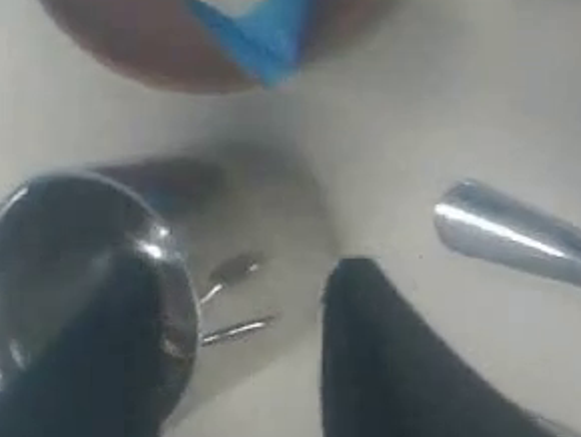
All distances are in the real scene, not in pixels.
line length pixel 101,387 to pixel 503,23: 19.3 centimetres
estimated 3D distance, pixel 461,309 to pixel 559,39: 7.7 centimetres
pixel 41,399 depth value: 8.3 centimetres
